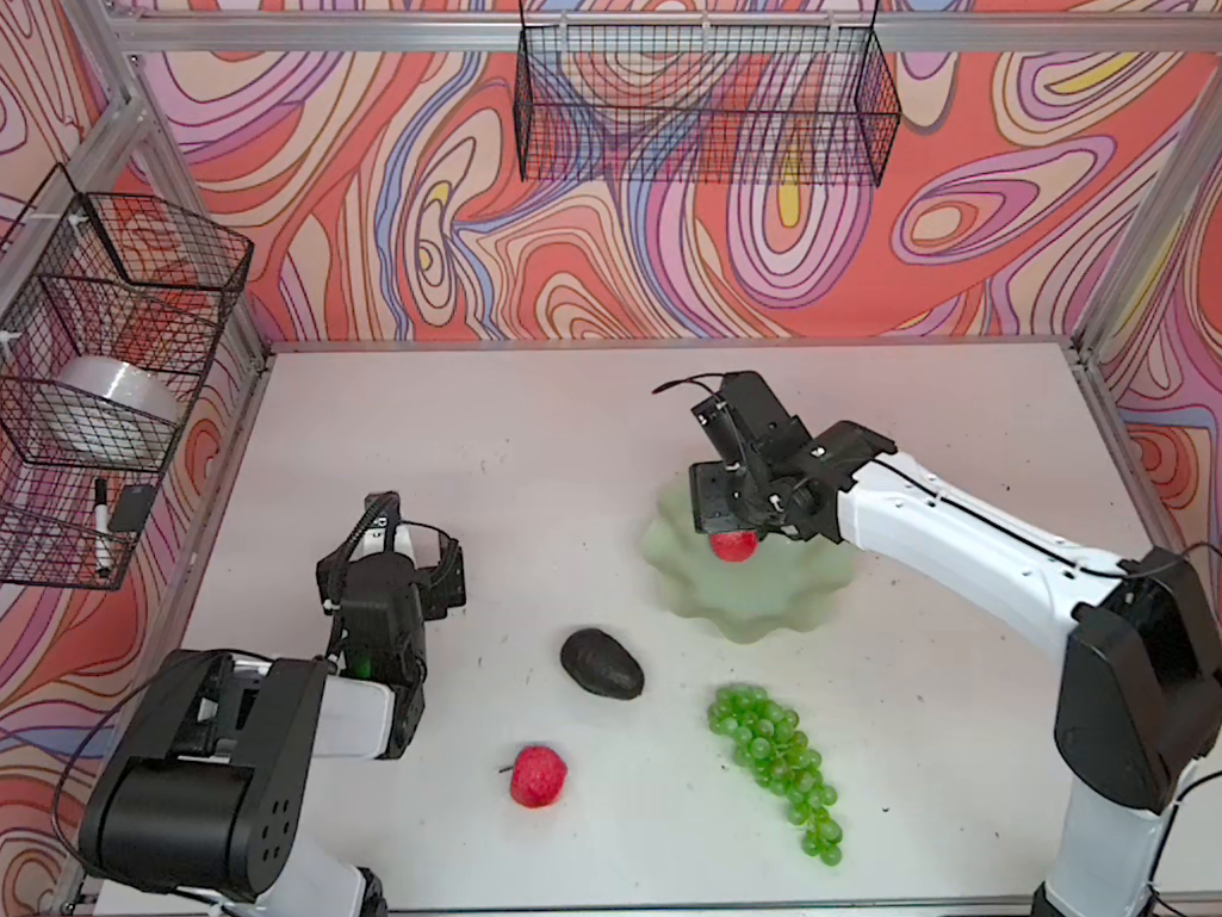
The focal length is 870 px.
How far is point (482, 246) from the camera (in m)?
1.157
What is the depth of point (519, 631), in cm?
95.3
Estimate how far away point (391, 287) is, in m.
1.205
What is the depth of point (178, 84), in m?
0.973
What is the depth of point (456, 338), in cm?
125.5
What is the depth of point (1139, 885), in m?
0.599
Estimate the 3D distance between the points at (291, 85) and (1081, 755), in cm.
98.3
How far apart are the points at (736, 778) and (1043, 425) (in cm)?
64.3
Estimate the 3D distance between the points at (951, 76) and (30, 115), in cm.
95.0
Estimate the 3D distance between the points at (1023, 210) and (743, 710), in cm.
73.5
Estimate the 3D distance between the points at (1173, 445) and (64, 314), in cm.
123.8
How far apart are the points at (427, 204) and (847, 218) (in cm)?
54.1
